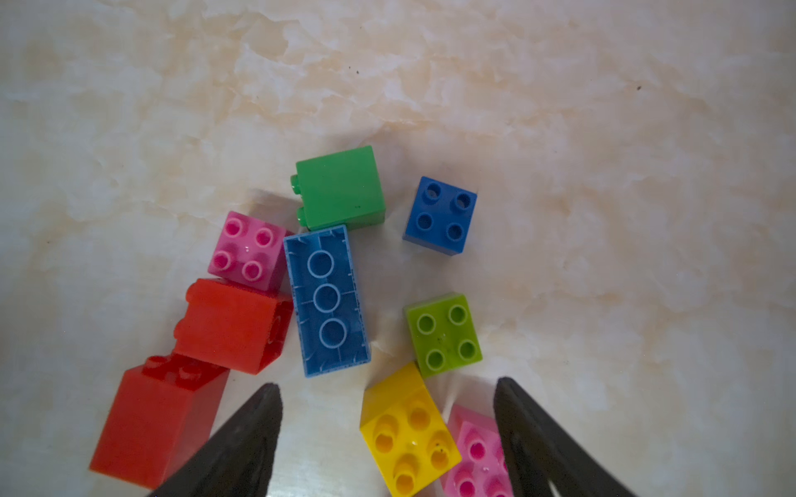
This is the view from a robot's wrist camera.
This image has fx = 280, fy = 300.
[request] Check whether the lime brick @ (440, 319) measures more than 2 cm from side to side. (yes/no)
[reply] yes
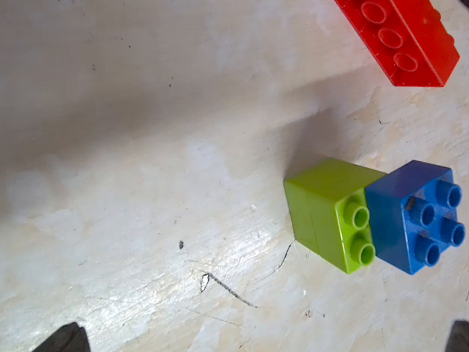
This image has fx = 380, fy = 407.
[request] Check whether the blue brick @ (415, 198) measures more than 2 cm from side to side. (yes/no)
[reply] yes
